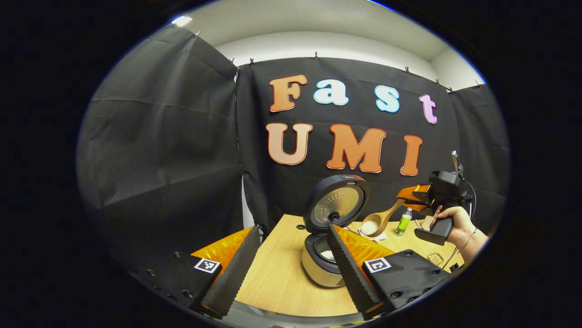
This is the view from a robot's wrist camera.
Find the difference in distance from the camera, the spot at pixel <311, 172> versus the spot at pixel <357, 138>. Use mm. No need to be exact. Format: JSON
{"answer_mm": 128}
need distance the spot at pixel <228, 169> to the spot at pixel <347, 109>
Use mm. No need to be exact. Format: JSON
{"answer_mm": 872}
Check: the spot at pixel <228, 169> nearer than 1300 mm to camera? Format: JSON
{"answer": true}
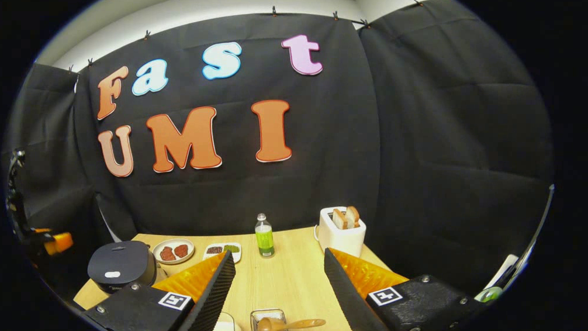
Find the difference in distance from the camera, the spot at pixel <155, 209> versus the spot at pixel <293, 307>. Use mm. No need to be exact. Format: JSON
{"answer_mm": 422}
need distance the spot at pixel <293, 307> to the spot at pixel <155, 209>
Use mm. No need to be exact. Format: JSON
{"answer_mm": 889}
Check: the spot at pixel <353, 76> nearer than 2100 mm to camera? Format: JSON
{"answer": true}
